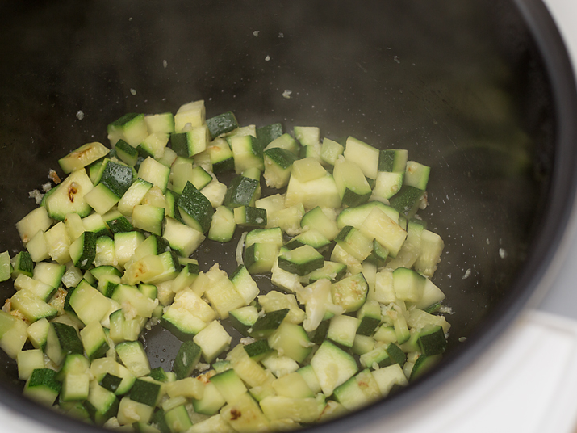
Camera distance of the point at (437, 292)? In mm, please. Roughly 261mm.
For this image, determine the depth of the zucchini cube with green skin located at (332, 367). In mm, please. Roughly 246mm.
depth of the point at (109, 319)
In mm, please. Roughly 260mm.
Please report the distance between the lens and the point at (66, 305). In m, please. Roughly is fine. Roughly 0.26m.
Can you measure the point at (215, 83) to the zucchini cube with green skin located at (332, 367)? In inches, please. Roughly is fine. Roughly 5in.
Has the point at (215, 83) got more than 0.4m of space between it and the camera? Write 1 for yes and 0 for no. 0
